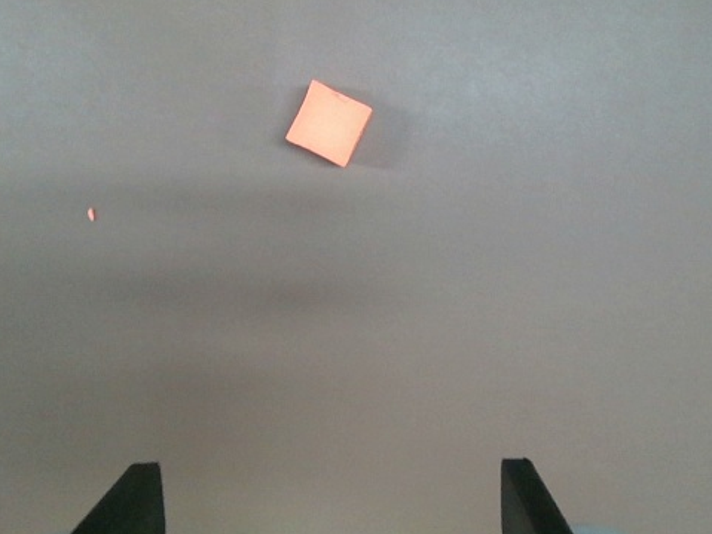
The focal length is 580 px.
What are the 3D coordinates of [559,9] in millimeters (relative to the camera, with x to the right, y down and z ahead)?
(198, -250, 547)

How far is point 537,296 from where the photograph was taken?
2.030 ft

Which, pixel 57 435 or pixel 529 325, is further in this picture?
pixel 57 435

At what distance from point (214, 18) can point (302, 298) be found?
0.300 meters

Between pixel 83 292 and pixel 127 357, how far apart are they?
0.289ft

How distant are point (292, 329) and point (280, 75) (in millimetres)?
271

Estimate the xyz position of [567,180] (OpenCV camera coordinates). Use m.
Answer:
(0.218, -0.089, 0.587)

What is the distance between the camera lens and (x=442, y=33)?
55.9 cm

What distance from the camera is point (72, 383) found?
26.65 inches

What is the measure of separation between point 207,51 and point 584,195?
412 millimetres

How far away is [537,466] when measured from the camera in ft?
2.196

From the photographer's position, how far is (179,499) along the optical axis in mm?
707

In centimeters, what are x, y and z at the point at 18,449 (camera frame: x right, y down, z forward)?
(-40.8, 22.1, 70.4)

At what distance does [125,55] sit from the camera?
582mm

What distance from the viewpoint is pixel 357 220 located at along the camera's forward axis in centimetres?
61.1

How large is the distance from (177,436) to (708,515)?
2.094 ft

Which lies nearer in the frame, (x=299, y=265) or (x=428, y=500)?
(x=299, y=265)

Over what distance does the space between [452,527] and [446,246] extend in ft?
1.145

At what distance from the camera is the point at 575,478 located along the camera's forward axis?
67.0 cm

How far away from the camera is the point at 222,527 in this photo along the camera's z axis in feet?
2.343

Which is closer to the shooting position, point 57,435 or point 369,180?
point 369,180
